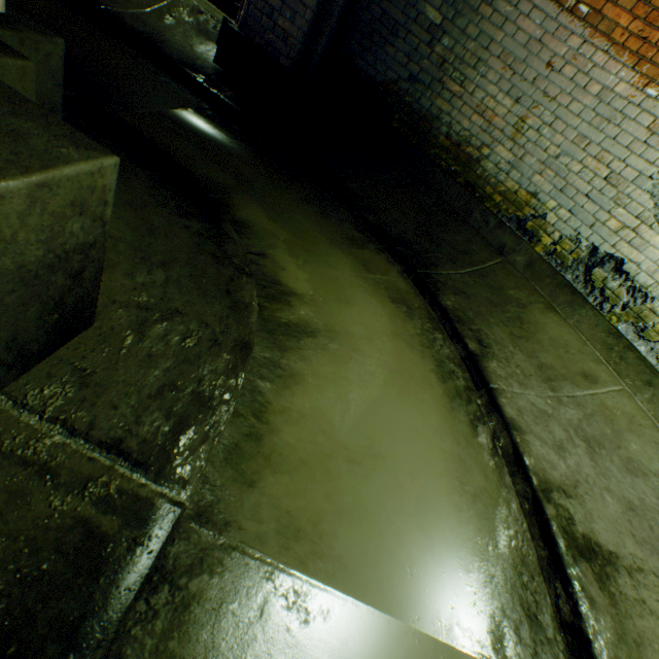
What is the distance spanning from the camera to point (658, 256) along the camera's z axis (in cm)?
287

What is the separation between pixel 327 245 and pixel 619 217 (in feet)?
9.26

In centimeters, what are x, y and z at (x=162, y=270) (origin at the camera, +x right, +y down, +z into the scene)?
(-67, -24, 133)

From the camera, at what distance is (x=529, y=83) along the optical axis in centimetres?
346

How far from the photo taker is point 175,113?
274 cm

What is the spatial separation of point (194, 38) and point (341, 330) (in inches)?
158

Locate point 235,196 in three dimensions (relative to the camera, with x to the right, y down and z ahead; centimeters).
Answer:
(-68, -96, 237)

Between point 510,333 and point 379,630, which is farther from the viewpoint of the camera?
point 510,333

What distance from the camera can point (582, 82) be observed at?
3.23 m

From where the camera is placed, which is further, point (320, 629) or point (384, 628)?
point (384, 628)

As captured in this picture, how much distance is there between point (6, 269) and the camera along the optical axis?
593 mm

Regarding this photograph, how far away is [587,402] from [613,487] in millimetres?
708

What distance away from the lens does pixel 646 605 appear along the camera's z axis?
155cm

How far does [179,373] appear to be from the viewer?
1093mm

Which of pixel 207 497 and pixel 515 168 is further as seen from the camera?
pixel 515 168

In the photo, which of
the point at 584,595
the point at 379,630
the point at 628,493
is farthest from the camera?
the point at 628,493

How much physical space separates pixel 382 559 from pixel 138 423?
960mm

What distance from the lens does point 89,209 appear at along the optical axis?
27.5 inches

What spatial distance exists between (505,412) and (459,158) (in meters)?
3.25

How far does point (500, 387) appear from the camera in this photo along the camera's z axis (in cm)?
232

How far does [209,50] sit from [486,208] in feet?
12.0

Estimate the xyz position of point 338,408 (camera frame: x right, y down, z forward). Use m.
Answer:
(0.04, 0.37, 1.56)

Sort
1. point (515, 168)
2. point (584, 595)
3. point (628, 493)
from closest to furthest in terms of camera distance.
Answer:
1. point (584, 595)
2. point (628, 493)
3. point (515, 168)
